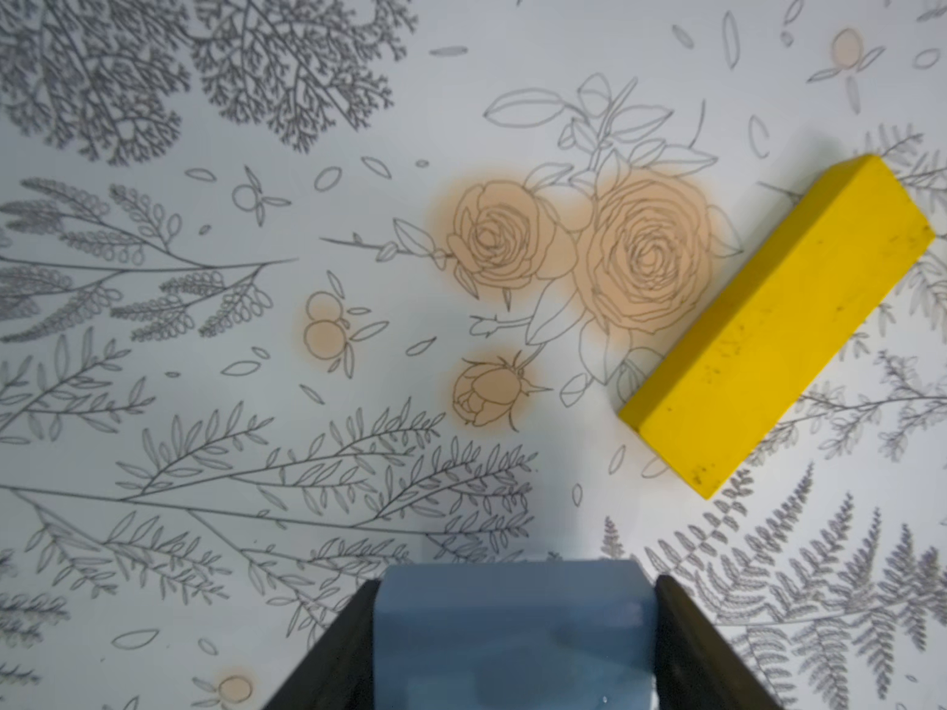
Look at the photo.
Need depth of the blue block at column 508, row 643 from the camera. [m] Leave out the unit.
0.083
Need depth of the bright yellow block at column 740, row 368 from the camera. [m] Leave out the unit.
0.108
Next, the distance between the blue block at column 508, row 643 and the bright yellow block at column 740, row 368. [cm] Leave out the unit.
8.3
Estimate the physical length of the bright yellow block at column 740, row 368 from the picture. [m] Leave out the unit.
0.090
